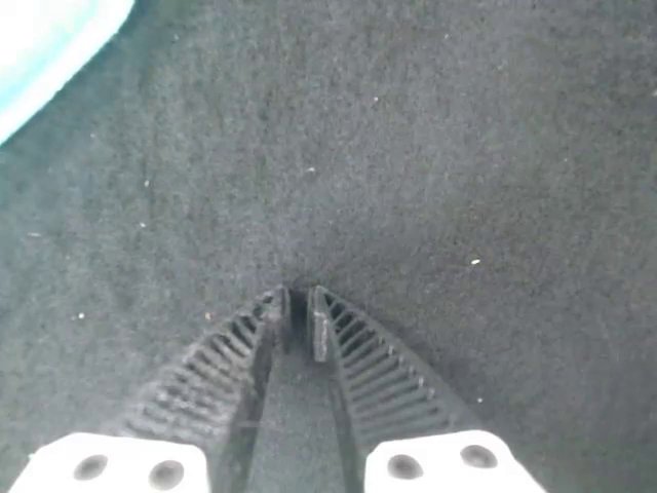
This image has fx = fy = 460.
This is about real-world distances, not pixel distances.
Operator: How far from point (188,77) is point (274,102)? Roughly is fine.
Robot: Measured in 3D, the distance from point (274,102) to point (188,77) is 3 cm.
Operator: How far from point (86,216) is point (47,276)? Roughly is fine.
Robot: Measured in 3D, the distance from point (47,276) to point (86,216) is 2 cm.
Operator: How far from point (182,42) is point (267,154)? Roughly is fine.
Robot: Measured in 3D, the distance from point (267,154) to point (182,42) is 4 cm.
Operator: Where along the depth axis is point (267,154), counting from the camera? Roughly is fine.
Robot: The distance from the camera to point (267,154) is 14 cm.
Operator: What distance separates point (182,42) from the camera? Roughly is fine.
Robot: Point (182,42) has a depth from the camera of 14 cm.
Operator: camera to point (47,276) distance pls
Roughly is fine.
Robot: Measured from the camera, point (47,276) is 15 cm away.
